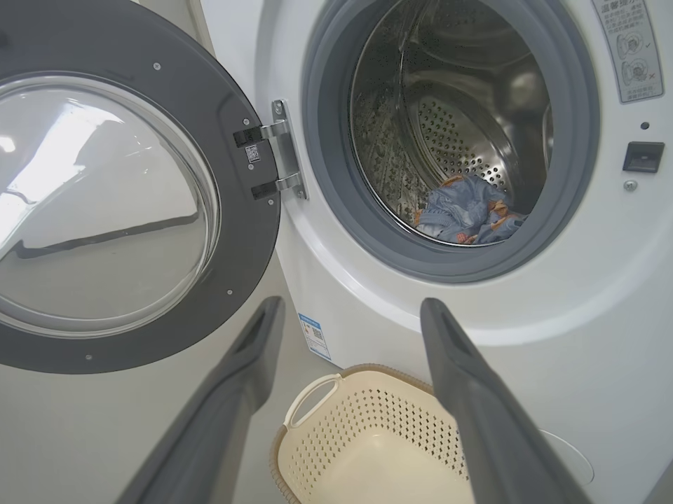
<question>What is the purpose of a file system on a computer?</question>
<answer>A file system organises how data is stored, named and retrieved on a storage device.</answer>
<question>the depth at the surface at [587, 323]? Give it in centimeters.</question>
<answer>about 30.7 centimeters</answer>
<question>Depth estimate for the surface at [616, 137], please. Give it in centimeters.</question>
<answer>about 25.2 centimeters</answer>
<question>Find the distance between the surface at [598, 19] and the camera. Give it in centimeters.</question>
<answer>about 23.2 centimeters</answer>
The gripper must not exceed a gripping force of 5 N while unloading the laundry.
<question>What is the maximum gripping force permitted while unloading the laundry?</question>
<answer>The maximum permitted gripping force is 5 N.</answer>
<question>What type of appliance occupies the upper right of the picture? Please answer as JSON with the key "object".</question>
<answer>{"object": "washing machine"}</answer>
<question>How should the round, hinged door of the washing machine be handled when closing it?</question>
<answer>The door should be swung gently on its hinge and pressed shut without force, after checking that nothing is caught in the opening.</answer>
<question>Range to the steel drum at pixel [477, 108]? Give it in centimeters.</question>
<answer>about 65.4 centimeters</answer>
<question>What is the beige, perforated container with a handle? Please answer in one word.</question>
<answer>Basket</answer>
